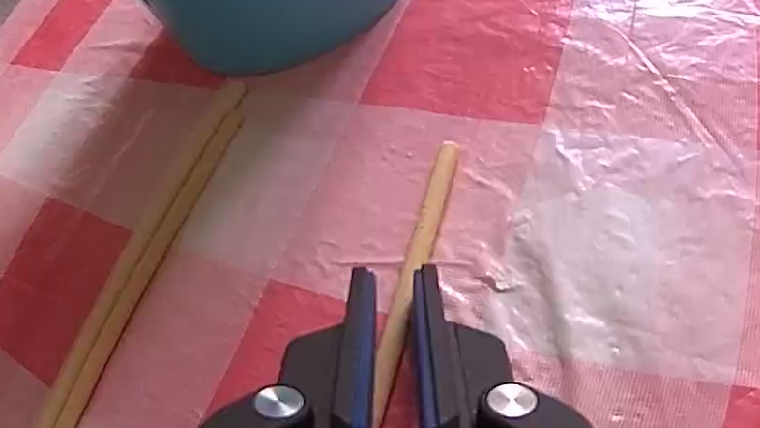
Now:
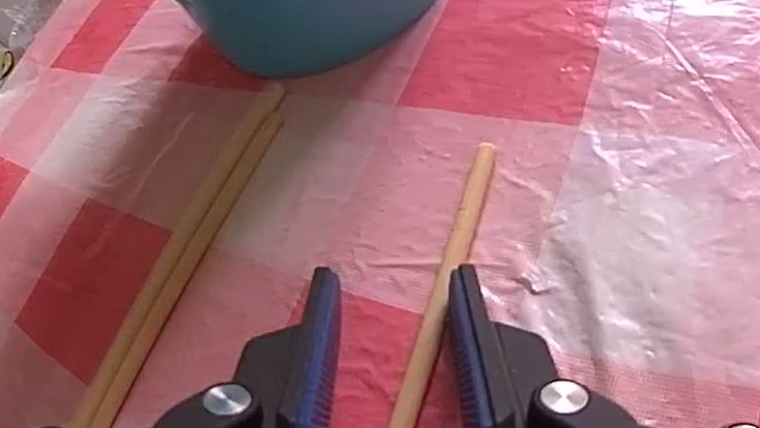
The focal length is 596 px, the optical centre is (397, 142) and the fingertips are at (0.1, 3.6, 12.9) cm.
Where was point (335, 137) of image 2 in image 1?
[296, 135]
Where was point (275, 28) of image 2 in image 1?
[236, 25]
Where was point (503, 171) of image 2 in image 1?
[466, 170]
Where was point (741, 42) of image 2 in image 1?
[704, 43]
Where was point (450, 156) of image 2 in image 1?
[413, 154]
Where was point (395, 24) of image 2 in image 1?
[358, 22]
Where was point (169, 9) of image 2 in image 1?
[130, 5]
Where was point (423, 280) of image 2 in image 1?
[387, 278]
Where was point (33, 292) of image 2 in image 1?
out of view
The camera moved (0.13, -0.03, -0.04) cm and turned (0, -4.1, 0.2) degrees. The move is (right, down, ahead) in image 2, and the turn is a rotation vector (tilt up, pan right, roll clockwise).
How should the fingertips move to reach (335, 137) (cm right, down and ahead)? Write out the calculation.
Same point in image 1: (296, 135)
Lens distortion: small
Corrected for the turn = (296, 135) rotated by (0, 4.1, -0.2) degrees = (339, 135)
Shift in x = 339 - 335 = 4 px, too small to triangulate
Depth by eye: about 17.6 cm
Right of the camera = (x - centre x) * depth / focal length = (335 - 397) * 17.6 / 596 = -1.8 cm
Down from the camera = (y - centre y) * depth / focal length = (137 - 142) * 17.6 / 596 = -0.1 cm
From the fingertips = (right, down, depth) - fingertips = (-1.8, -0.1, 17.6) - (0.1, 3.6, 12.9) = (-1.9, -3.7, 4.7) cm
Would the fingertips close on that exact spot? no
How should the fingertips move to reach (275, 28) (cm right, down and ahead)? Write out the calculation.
Same point in image 1: (236, 25)
Lens distortion: small
Corrected for the turn = (236, 25) rotated by (0, 4.1, -0.2) degrees = (281, 27)
Shift in x = 281 - 275 = 6 px, too small to triangulate
Depth by eye: about 18.1 cm
Right of the camera = (x - centre x) * depth / focal length = (275 - 397) * 18.1 / 596 = -3.7 cm
Down from the camera = (y - centre y) * depth / focal length = (28 - 142) * 18.1 / 596 = -3.5 cm
From the fingertips = (right, down, depth) - fingertips = (-3.7, -3.5, 18.1) - (0.1, 3.6, 12.9) = (-3.8, -7.1, 5.2) cm
Would the fingertips close on that exact spot? no
